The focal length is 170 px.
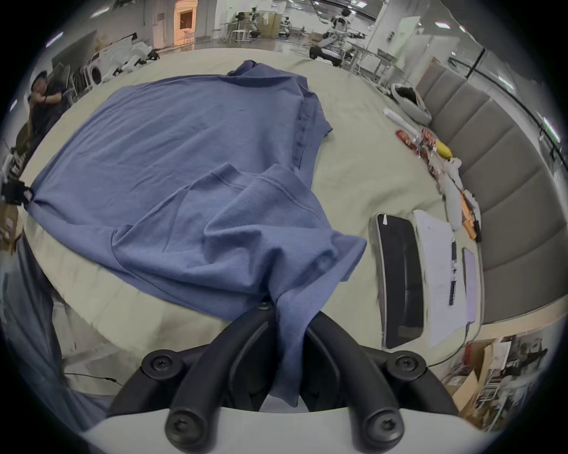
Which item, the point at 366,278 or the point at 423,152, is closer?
the point at 366,278

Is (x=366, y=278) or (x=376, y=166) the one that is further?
(x=376, y=166)

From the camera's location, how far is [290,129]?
21.5 centimetres

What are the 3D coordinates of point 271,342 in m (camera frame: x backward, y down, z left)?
(-0.078, 0.063, 0.007)

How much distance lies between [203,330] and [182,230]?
0.092m

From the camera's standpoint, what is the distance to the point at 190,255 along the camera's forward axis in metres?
0.128

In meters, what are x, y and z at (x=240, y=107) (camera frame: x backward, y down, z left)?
(-0.236, -0.206, 0.074)

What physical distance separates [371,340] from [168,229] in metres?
0.233

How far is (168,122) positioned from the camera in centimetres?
19.4

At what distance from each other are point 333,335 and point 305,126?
264 millimetres

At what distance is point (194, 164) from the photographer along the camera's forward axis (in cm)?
17.3

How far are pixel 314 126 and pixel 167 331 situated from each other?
31.7 cm

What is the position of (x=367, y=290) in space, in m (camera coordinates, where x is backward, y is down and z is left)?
(-0.156, 0.067, -0.088)

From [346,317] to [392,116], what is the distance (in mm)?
535

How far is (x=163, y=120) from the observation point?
19.4 cm

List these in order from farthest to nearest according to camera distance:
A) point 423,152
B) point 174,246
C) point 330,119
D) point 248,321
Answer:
point 423,152 → point 330,119 → point 174,246 → point 248,321

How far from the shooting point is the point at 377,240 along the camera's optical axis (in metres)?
0.178

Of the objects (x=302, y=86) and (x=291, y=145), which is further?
(x=302, y=86)

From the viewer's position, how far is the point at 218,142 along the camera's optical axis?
0.634 feet

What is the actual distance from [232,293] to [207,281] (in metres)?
0.024

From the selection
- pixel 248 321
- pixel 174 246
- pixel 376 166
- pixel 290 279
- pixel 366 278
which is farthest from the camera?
pixel 376 166

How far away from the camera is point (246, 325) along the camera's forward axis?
7.1cm

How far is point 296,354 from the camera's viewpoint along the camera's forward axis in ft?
0.248
